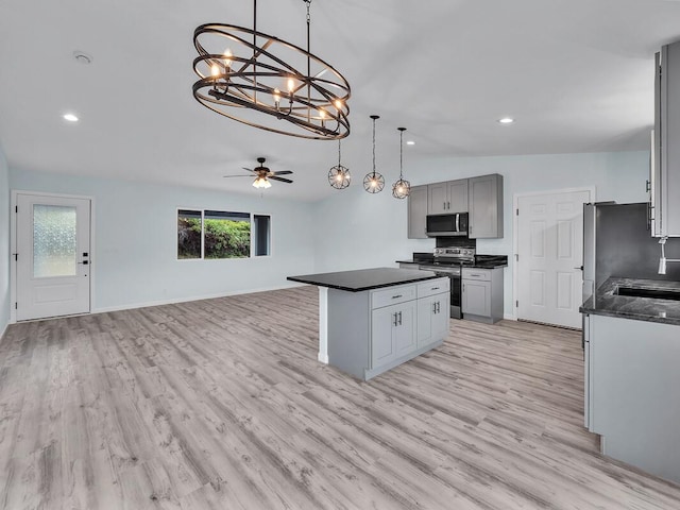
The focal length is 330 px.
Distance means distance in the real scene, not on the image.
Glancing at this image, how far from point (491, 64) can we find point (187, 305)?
20.3 ft

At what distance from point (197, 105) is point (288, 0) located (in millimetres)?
1954

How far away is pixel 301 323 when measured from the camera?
5.05 metres

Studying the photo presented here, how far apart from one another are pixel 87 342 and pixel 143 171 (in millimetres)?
2849

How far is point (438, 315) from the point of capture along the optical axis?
3789 mm

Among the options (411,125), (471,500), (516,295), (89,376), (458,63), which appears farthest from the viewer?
(516,295)

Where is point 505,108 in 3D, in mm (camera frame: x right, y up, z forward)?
(1604, 1419, 3195)

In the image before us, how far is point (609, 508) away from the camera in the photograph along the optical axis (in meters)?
1.56

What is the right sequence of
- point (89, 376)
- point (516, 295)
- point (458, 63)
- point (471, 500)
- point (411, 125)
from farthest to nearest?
1. point (516, 295)
2. point (411, 125)
3. point (89, 376)
4. point (458, 63)
5. point (471, 500)

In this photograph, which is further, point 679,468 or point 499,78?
point 499,78

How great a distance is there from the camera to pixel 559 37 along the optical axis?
201 cm

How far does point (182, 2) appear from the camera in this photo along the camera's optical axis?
192 cm

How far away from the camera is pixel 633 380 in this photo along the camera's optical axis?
1.81 meters

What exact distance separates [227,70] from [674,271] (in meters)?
4.21

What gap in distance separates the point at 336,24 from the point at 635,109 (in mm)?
2816

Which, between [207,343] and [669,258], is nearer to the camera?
[669,258]

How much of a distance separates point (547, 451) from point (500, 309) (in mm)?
3461

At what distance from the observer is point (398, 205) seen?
6.84 meters

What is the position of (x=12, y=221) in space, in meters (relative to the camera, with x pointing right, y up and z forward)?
(-4.92, 0.50, 4.94)

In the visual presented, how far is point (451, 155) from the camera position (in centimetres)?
541

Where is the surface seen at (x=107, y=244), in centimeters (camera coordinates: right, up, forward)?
(-410, 18, 582)

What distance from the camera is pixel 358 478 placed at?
1.79 m

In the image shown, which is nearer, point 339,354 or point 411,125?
point 339,354
